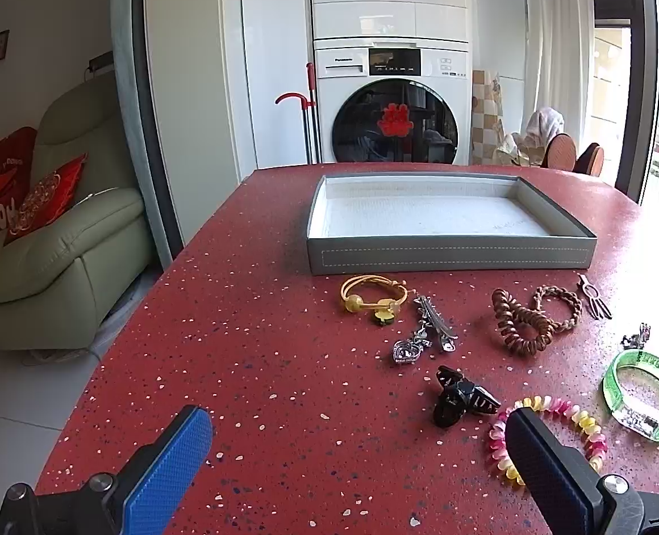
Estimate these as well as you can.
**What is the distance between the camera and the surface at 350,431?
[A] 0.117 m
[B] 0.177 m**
[B] 0.177 m

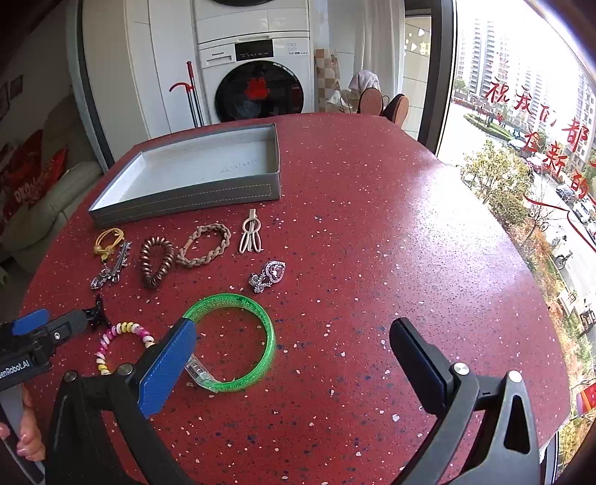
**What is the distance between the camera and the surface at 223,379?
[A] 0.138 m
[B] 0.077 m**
[A] 0.138 m

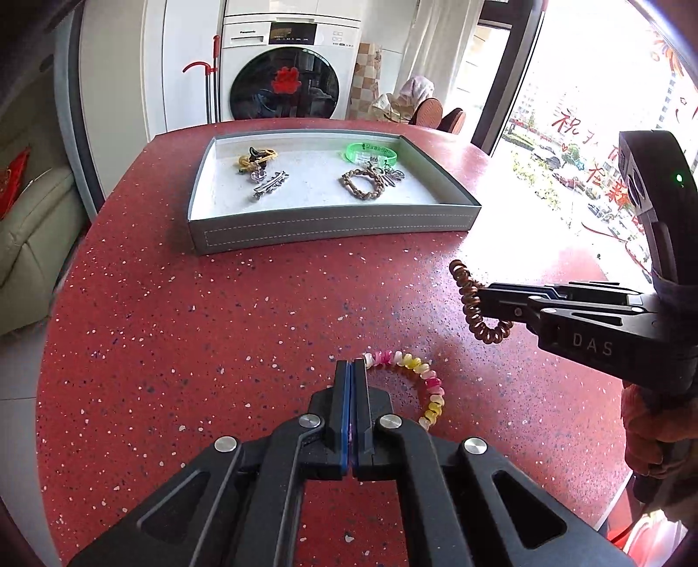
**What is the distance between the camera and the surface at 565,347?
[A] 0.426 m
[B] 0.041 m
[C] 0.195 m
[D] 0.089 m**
[D] 0.089 m

